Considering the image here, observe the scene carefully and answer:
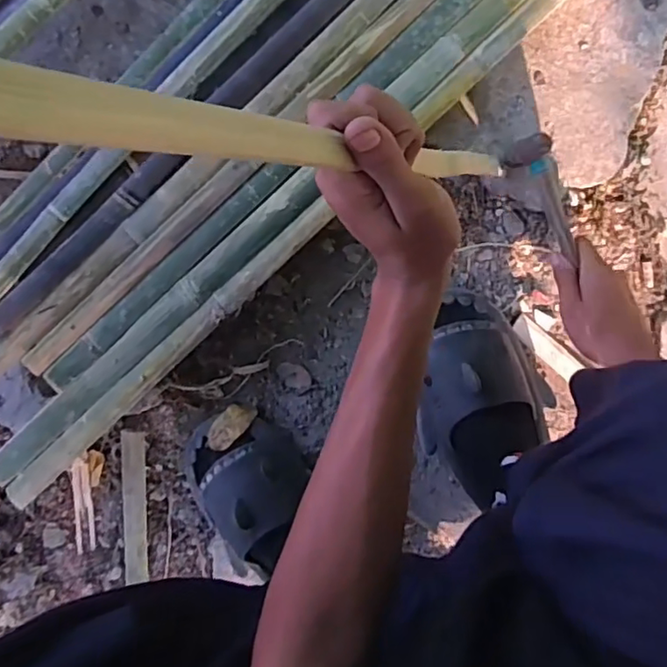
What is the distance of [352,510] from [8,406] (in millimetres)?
549

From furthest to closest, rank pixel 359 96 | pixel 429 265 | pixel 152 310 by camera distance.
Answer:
pixel 152 310 → pixel 429 265 → pixel 359 96

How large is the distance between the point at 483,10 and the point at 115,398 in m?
0.58

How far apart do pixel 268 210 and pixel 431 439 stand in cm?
32.7

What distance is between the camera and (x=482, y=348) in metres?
0.67

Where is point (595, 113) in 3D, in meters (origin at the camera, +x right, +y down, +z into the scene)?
(0.289, -0.245, 0.620)

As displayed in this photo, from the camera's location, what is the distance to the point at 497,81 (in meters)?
0.62

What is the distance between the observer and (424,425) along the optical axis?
713mm

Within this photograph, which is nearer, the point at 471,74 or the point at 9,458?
the point at 471,74

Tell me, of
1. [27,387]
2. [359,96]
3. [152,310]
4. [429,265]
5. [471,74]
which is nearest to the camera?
[359,96]

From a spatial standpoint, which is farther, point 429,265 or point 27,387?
point 27,387

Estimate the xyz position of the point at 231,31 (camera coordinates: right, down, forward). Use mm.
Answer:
(-109, -326, 599)

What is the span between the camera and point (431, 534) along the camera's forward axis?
76.2cm

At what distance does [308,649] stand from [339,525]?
7.1 centimetres

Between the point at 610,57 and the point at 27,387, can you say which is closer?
the point at 610,57

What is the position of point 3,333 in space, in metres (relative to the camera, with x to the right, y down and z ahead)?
(-0.367, -0.006, 0.675)

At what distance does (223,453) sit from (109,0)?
55.2 centimetres

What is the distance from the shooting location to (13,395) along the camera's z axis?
74.9 centimetres

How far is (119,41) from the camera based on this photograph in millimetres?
673

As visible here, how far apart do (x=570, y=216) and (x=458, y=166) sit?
24.1 cm

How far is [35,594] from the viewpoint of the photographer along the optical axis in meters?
0.83

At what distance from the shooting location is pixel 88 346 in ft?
2.22

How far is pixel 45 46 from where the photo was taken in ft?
2.23
